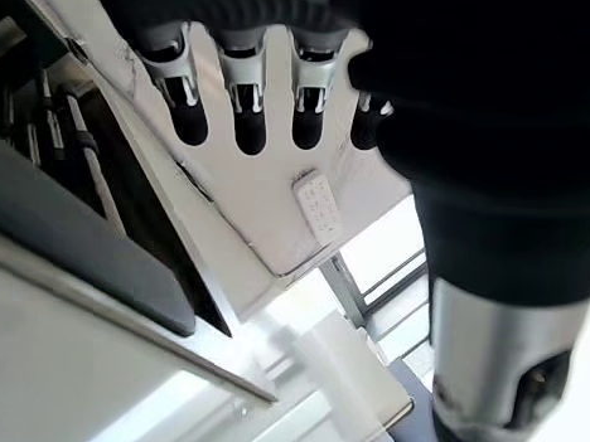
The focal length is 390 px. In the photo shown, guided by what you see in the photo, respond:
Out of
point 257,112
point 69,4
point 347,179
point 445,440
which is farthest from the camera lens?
point 347,179

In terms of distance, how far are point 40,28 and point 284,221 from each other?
0.57 meters

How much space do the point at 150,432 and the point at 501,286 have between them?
103 mm

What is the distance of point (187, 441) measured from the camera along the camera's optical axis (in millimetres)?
130

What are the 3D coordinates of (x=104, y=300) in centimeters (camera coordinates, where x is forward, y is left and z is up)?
(7.5, 3.6, -1.5)

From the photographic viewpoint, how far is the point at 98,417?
98mm

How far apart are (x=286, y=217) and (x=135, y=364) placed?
0.77 metres

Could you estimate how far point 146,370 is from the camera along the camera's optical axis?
93 mm

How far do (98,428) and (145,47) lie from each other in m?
0.10

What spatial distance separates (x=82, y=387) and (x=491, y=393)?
3.35 inches

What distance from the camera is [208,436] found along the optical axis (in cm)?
13.5

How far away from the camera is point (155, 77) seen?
0.476ft

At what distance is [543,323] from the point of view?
6.6cm

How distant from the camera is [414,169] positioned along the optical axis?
6.2 centimetres

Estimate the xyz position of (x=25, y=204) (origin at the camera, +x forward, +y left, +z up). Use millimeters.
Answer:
(66, 44, 3)

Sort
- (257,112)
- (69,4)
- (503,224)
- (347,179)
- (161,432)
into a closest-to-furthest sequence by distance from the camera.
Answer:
(503,224) → (161,432) → (257,112) → (69,4) → (347,179)

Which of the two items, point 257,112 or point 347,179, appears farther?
point 347,179

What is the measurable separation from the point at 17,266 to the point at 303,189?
75.2cm

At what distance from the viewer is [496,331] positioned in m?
0.07

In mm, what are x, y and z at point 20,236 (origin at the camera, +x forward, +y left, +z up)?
(62, 42, -2)

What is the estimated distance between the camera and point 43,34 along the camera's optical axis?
0.35 meters

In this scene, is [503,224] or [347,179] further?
[347,179]

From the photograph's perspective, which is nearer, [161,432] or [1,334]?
[1,334]
